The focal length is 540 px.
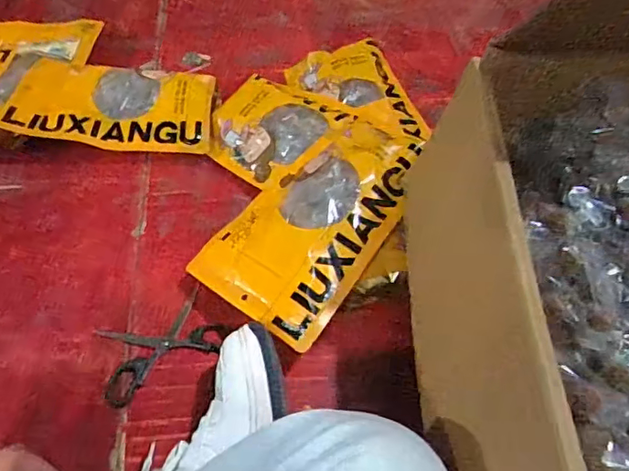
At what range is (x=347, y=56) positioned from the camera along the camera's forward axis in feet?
2.423

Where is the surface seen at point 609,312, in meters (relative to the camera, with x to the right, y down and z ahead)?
(0.197, 0.052, 0.362)

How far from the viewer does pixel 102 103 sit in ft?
2.359

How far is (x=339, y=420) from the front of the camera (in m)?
0.361

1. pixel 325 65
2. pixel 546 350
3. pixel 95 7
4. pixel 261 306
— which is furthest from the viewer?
pixel 95 7

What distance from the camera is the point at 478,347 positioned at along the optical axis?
0.381 meters

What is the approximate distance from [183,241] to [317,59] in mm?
310

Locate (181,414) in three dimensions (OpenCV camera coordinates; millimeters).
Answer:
(-134, 180, 544)

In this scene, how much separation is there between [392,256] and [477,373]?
0.699ft

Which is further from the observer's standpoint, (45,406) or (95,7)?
(95,7)

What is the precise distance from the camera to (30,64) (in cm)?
76.7

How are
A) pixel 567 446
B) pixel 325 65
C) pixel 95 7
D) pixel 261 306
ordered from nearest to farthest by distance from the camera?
pixel 567 446
pixel 261 306
pixel 325 65
pixel 95 7

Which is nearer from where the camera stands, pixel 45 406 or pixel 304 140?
pixel 45 406

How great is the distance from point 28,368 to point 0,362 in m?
0.033

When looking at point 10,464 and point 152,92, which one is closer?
point 10,464

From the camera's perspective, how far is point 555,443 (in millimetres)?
286

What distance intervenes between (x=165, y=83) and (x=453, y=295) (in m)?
0.496

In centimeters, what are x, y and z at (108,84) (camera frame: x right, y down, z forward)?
(-27.8, -20.4, 73.0)

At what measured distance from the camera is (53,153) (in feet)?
2.422

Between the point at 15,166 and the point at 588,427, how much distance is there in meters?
0.721

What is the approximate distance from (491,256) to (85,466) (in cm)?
42.1

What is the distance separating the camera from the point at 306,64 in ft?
2.469

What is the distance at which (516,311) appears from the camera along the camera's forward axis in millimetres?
342
